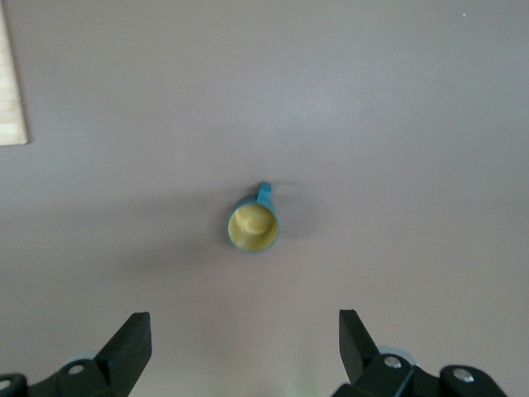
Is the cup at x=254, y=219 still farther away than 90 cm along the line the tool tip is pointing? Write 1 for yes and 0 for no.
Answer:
0
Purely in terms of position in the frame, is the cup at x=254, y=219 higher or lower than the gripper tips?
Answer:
higher
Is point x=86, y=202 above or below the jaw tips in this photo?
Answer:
above
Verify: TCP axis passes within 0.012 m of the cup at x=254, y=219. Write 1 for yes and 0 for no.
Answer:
0
